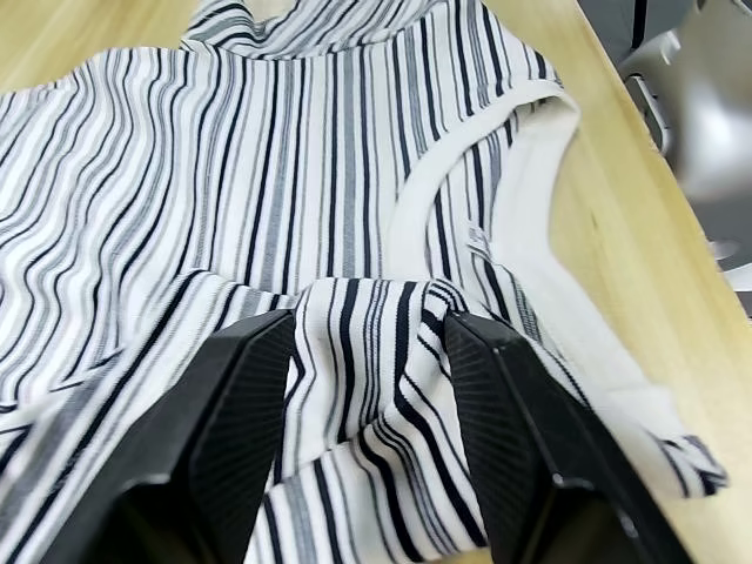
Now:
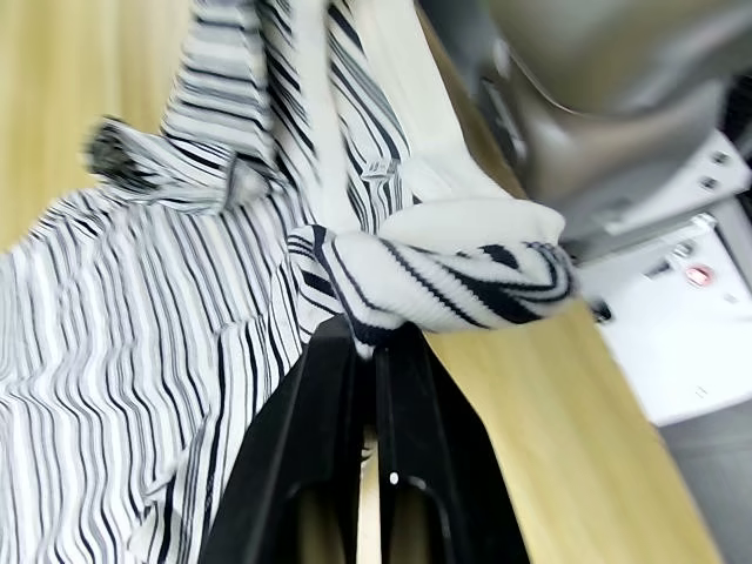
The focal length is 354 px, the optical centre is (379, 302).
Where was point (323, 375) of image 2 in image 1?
on the gripper
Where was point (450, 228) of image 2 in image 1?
moved
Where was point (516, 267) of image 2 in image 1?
moved
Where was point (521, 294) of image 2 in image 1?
moved
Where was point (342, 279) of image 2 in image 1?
moved
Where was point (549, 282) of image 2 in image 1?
moved
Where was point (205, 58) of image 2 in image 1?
out of view
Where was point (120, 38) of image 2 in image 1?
out of view
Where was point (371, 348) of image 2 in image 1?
moved
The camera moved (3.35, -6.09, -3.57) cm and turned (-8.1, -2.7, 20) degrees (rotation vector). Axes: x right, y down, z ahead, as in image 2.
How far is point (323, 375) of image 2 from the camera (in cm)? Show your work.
Same point in image 1: it moves with the camera, so can't triangulate
Depth by eye ≈ 6.3 cm
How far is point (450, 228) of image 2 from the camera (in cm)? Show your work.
Same point in image 1: it moved, so can't triangulate
Depth by eye ≈ 7.6 cm
